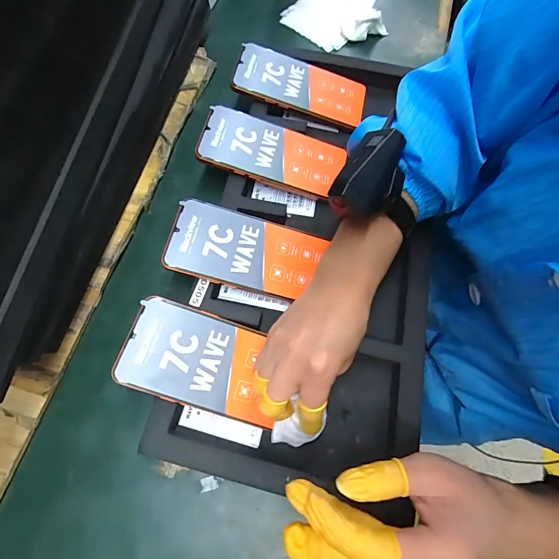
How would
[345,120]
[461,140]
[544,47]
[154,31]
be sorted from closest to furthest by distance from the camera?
[544,47]
[461,140]
[154,31]
[345,120]

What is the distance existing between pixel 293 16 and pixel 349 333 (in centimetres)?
46.4

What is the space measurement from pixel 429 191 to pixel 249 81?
247 mm

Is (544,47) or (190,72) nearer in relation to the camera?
(544,47)

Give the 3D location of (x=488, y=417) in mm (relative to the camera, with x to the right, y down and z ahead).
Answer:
(221, 146, 356)

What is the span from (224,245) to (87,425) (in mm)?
201

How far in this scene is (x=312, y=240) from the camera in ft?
1.12

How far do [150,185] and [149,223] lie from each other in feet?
0.15

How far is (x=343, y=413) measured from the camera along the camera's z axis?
0.29 metres

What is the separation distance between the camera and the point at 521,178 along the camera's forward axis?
0.706 feet

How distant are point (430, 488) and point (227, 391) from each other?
0.16 meters

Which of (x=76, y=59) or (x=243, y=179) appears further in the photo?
(x=243, y=179)

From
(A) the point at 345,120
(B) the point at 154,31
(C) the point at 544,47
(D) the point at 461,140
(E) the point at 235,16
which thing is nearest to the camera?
(C) the point at 544,47

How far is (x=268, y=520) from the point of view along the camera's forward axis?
0.934 feet

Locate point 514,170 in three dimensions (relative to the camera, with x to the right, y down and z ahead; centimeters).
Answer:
(15.6, -7.2, 21.9)

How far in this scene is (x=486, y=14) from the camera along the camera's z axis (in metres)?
0.22

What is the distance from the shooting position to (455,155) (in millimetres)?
265

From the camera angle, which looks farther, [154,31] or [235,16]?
[235,16]

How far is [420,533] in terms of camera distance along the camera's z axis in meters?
0.18

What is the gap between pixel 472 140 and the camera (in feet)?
0.84

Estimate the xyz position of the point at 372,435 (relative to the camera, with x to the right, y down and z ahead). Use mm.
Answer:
(78, 131, 283)

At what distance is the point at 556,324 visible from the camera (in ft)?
0.63

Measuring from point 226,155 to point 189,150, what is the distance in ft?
0.26
